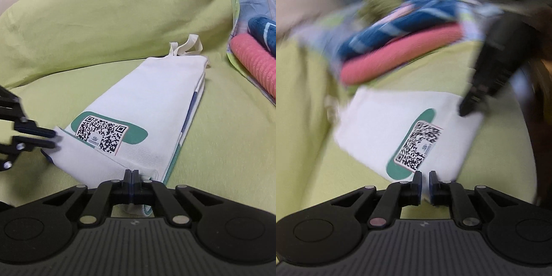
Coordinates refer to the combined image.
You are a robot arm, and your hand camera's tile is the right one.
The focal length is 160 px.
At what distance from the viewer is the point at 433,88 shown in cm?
30.9

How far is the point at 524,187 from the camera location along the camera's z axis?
137mm

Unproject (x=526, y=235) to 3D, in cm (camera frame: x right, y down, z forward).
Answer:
(4.3, 3.8, 4.2)

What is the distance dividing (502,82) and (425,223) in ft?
0.47

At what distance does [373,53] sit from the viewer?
0.49 m

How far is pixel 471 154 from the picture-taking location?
0.19 metres

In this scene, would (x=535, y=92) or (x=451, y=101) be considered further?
(x=535, y=92)

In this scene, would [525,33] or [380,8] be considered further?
[380,8]

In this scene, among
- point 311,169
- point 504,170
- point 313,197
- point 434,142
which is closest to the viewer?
point 504,170

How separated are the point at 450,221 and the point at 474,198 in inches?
1.26

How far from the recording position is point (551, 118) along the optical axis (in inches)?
17.45

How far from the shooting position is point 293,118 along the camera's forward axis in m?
0.41

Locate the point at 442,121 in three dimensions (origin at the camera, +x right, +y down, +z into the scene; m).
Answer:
(0.039, -0.022, 0.217)

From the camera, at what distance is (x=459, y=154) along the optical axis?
0.611 ft

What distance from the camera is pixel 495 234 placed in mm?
48

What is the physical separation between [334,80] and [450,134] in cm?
58.3

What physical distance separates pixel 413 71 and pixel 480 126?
308mm

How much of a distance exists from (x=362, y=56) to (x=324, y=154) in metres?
0.37

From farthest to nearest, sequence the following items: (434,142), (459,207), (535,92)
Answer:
(535,92)
(434,142)
(459,207)

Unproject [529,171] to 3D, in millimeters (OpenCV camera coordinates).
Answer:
(131, 39, 146)

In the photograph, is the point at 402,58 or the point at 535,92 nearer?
the point at 402,58

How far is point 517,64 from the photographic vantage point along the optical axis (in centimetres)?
11.4

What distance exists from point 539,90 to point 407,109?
0.67 metres
